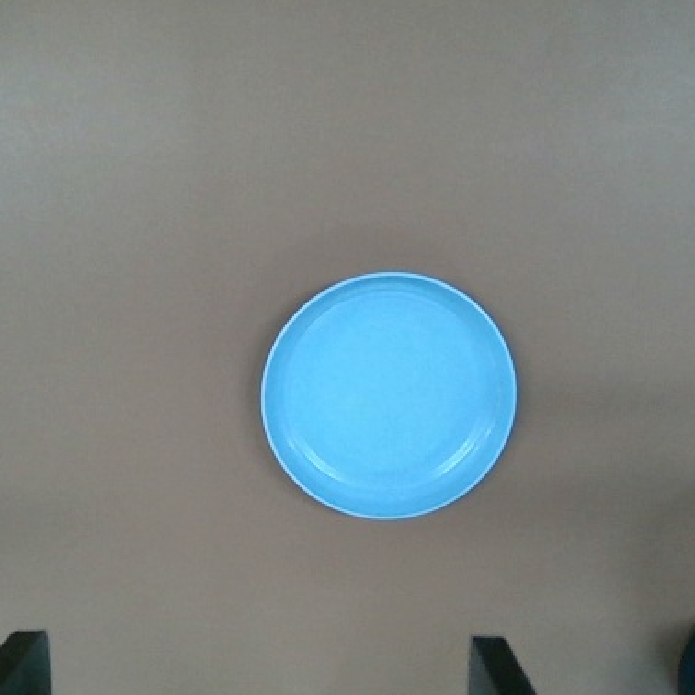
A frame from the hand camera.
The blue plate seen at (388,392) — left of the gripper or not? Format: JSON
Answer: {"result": false}
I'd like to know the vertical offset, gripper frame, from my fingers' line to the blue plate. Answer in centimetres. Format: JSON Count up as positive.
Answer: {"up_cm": 1.3}
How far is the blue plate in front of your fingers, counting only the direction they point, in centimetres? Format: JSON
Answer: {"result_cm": 41.5}
